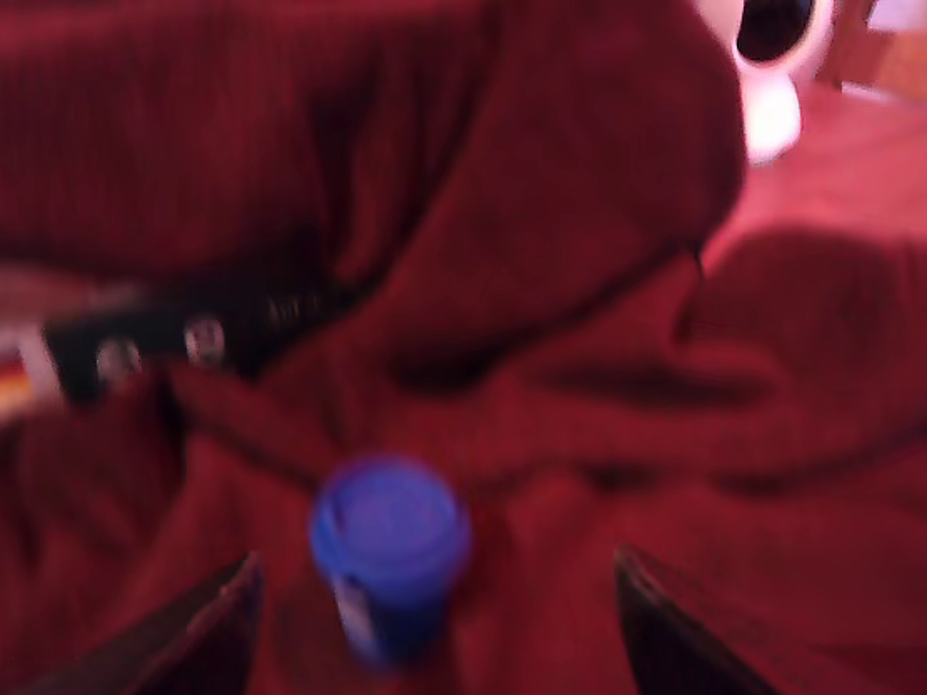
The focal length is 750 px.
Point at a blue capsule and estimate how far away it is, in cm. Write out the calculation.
Position in the image: (385, 554)
Opposite edges: (329, 584), (470, 524)
Size in the image = √((470 - 329)² + (584 - 524)²) = 153 px
Actual size ≈ 3.4 cm
Distance from the camera = focal length × actual size / size in the image = 750 × 3.4 / 153 = 16.7 cm
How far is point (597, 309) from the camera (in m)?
0.247
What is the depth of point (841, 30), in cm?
66.8
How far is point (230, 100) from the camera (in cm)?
19.7
